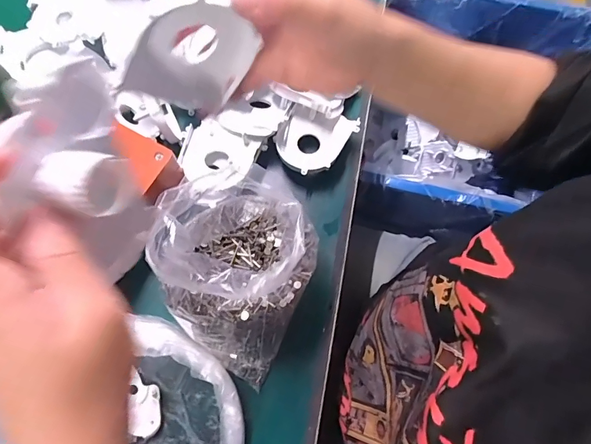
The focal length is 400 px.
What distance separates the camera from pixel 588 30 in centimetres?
67.3

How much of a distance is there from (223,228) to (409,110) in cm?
16.9

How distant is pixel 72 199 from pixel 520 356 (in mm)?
227

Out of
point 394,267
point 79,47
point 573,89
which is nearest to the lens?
point 573,89

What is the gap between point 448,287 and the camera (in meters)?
0.27

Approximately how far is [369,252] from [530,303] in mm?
383

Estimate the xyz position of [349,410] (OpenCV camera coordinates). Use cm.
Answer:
(5.5, 19.3, 41.0)

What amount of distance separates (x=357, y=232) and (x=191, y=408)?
1.198 ft

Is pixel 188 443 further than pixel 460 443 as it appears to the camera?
Yes

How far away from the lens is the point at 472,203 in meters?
0.58

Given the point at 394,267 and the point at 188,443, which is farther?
the point at 394,267

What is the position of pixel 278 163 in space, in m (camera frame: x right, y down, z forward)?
(-0.017, -0.061, 0.416)

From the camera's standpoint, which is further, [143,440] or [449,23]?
[449,23]

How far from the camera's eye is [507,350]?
0.699 feet

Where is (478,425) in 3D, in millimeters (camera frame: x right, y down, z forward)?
(94, 104, 204)

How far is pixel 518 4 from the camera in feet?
2.22

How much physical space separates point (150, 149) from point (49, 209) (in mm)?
179

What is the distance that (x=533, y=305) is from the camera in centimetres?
21.1

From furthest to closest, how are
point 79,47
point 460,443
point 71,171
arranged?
point 79,47 > point 460,443 > point 71,171

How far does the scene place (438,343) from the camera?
0.952ft

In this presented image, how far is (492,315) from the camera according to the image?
226 mm

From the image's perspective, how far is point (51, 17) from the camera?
1.426 feet
